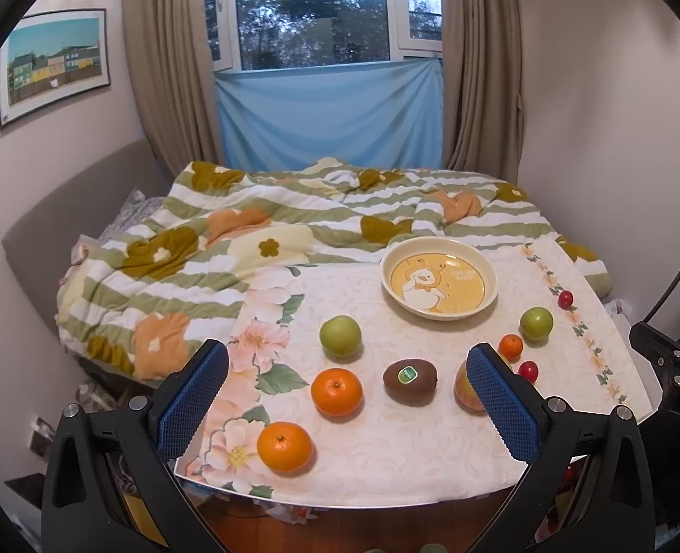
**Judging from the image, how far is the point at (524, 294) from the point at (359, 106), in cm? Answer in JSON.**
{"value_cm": 140.2}

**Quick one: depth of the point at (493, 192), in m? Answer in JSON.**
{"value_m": 1.087}

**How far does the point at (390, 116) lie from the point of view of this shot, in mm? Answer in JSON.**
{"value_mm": 1422}

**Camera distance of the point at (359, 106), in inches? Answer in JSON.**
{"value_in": 54.7}

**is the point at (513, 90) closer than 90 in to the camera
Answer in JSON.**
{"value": true}

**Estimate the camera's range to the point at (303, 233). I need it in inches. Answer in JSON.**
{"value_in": 35.5}

